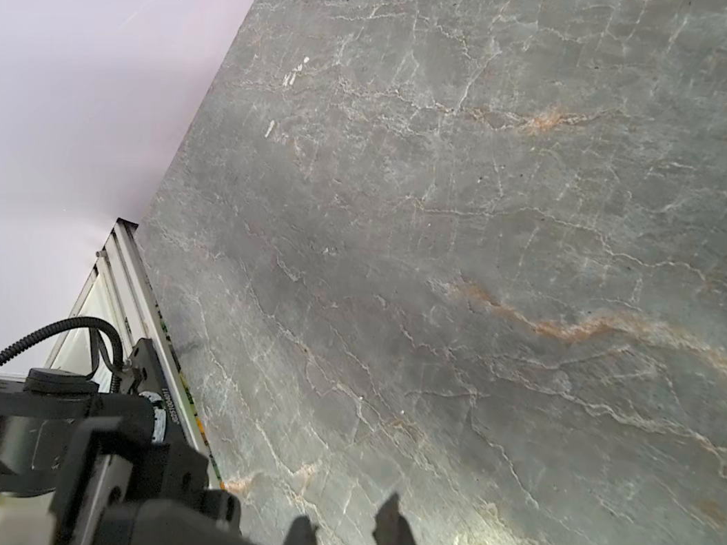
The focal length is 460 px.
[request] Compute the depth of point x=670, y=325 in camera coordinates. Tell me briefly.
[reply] 8.2 inches, roughly.
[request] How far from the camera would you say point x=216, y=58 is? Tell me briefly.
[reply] Looks like 23.0 inches.
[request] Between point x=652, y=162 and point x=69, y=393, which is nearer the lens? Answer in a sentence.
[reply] Point x=652, y=162 is closer to the camera.
